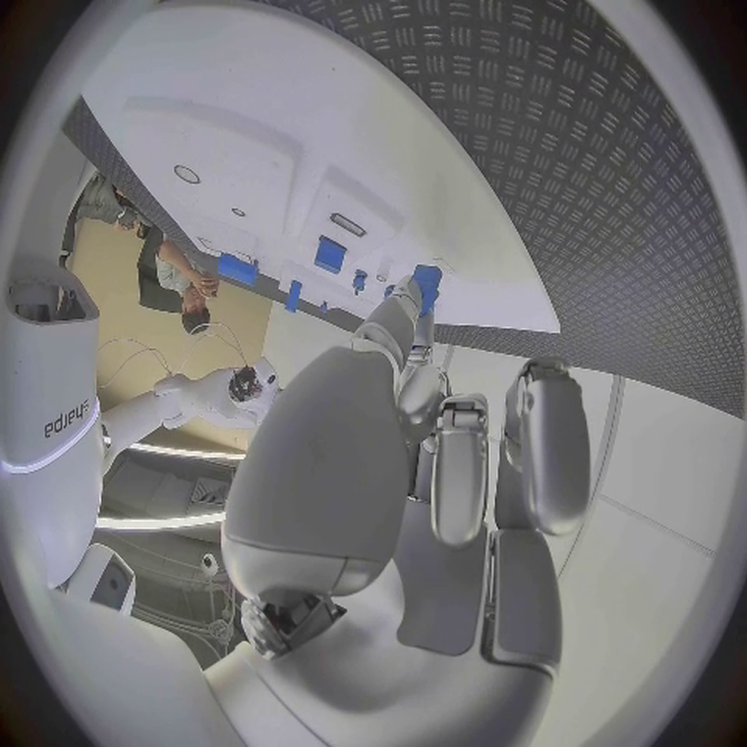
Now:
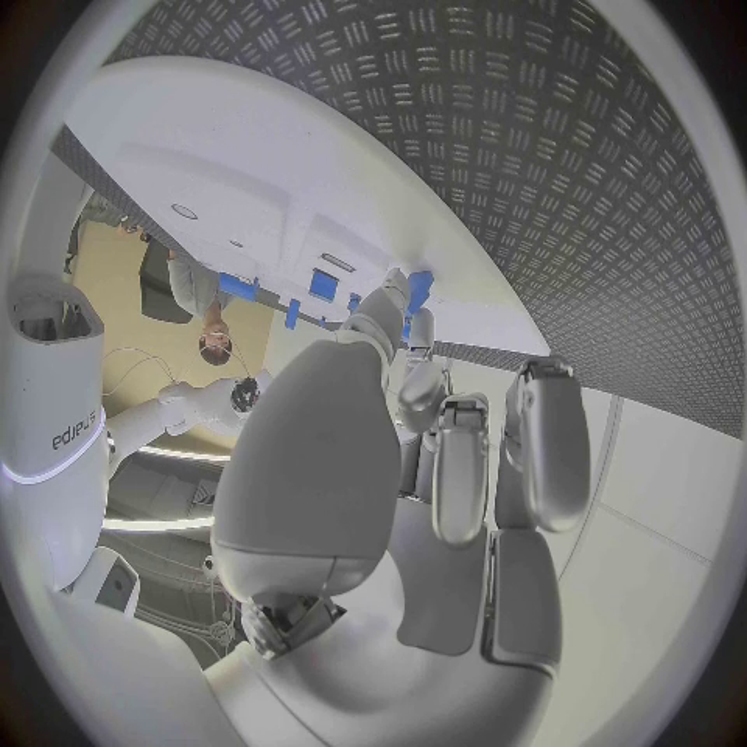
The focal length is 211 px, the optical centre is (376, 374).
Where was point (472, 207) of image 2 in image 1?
[493, 156]
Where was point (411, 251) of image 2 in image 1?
[429, 209]
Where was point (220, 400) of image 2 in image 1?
[217, 391]
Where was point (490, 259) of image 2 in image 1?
[508, 216]
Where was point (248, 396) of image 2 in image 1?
[246, 385]
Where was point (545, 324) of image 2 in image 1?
[558, 294]
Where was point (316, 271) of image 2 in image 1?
[323, 240]
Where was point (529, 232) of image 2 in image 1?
[549, 184]
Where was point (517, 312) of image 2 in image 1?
[531, 279]
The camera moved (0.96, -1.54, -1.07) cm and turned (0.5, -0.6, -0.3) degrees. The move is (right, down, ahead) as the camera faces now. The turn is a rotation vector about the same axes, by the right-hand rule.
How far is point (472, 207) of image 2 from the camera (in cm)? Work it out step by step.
In image 1: (493, 156)
Lens distortion: too large to triangulate
Depth by eye ≈ 7.2 cm
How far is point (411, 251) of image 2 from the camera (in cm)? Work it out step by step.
In image 1: (429, 209)
Lens distortion: too large to triangulate
Depth by eye ≈ 11.0 cm
